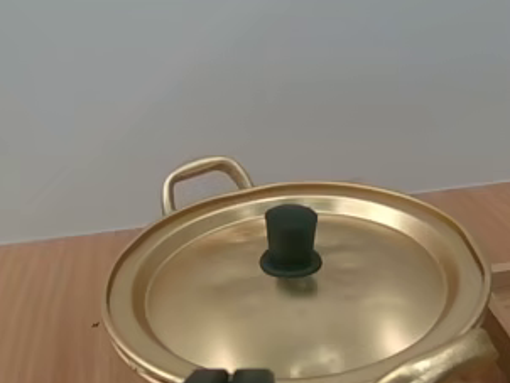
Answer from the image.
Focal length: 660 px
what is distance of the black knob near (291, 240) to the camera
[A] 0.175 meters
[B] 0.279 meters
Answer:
B
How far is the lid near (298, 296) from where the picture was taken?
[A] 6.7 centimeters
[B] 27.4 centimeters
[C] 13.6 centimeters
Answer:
B
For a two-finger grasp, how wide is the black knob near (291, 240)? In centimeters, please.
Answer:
2.0 centimeters.
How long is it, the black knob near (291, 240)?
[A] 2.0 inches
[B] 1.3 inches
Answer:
B
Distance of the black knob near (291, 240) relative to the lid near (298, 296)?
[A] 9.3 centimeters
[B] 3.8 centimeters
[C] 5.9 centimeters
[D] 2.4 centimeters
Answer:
D
